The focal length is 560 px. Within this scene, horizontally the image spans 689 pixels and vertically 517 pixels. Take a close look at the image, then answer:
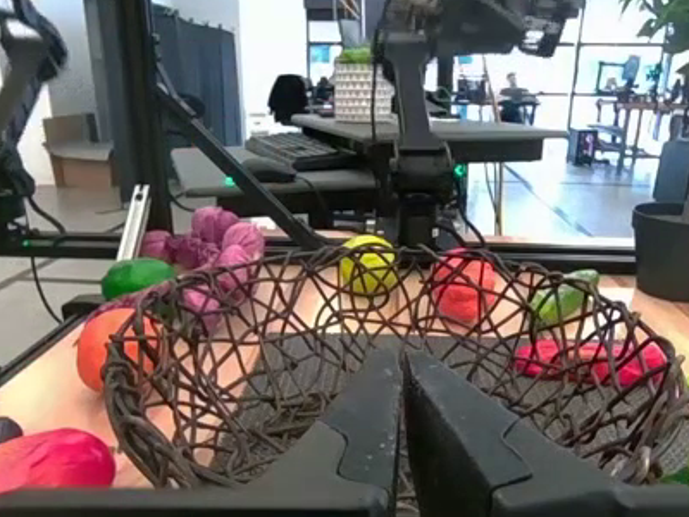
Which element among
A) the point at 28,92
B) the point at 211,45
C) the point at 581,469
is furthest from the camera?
the point at 211,45

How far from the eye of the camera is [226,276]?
439 millimetres

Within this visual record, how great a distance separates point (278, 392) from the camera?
0.423 meters

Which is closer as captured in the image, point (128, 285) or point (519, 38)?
point (519, 38)

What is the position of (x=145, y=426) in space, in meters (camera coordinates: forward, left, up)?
(0.223, 0.080, -0.068)

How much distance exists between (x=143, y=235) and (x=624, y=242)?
69.1cm

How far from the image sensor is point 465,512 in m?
0.072

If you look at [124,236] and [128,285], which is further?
[124,236]

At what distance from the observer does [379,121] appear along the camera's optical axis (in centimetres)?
115.6

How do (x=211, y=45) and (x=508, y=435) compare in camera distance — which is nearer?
(x=508, y=435)

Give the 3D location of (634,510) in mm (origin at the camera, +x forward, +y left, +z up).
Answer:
(38, -20, -18)

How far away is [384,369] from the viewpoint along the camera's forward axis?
3.63 inches

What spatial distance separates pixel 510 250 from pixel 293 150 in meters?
0.612

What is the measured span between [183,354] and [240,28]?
5973 mm

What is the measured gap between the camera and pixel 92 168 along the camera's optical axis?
18.359 feet

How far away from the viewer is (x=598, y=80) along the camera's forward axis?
5.528 meters

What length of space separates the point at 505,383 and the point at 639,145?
5.937 meters

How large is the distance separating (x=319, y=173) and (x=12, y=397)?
72.2 cm

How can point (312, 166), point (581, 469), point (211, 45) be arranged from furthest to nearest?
point (211, 45), point (312, 166), point (581, 469)

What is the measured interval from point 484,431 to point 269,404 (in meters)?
0.372

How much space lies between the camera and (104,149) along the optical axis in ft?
19.317

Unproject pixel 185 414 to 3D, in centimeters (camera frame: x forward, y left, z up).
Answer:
(36.9, 10.6, -10.4)

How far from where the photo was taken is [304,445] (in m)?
0.067
